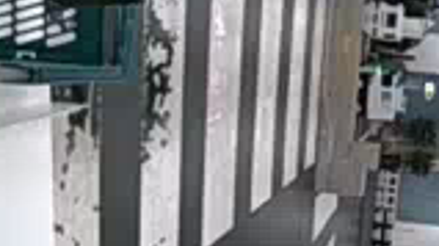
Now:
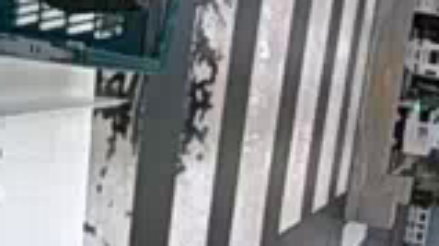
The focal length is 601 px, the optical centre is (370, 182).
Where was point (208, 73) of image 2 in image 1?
[164, 56]
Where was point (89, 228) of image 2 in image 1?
[58, 227]
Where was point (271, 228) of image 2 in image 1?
[243, 206]
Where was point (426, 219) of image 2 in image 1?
[396, 183]
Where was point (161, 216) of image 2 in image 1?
[130, 207]
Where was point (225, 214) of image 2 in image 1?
[194, 198]
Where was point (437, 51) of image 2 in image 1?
[394, 13]
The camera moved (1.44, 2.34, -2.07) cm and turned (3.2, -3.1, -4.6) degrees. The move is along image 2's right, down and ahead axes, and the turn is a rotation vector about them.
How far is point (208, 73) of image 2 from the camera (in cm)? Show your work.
Match in image 1: (164, 56)
Lens distortion: small
With the camera's turn undone = (164, 56) rotated by (-3.2, 3.1, 4.6) degrees = (211, 78)
Disparity in y = 78 - 73 = 5 px, too small to triangulate
Estimated depth ≈ 266.1 cm
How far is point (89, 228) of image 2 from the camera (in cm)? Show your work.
Match in image 1: (58, 227)
Lens distortion: small
With the camera's turn undone = (58, 227) rotated by (-3.2, 3.1, 4.6) degrees = (93, 236)
Disparity in y = 236 - 228 = 8 px, too small to triangulate
Estimated depth ≈ 199.9 cm
